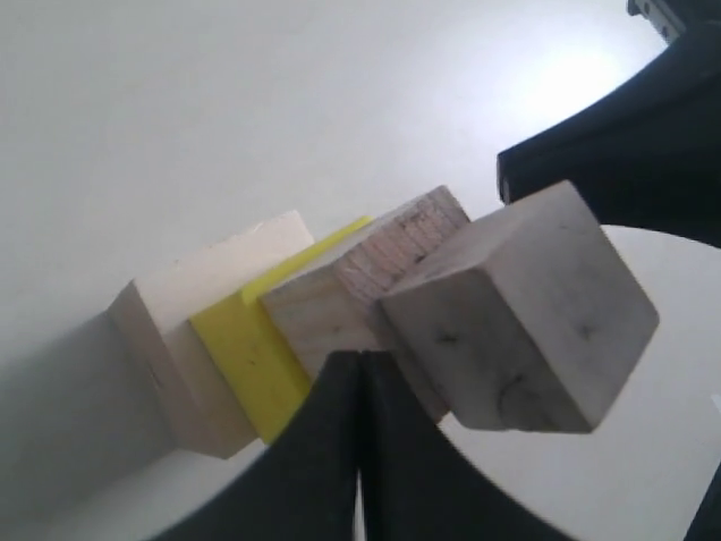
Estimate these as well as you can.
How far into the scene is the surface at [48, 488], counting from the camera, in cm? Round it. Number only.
26
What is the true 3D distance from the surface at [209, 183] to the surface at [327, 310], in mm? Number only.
206
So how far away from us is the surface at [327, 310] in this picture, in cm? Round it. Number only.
15
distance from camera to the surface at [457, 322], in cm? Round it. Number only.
12
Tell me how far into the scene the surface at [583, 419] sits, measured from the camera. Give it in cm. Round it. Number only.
11
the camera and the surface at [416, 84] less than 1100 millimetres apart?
yep
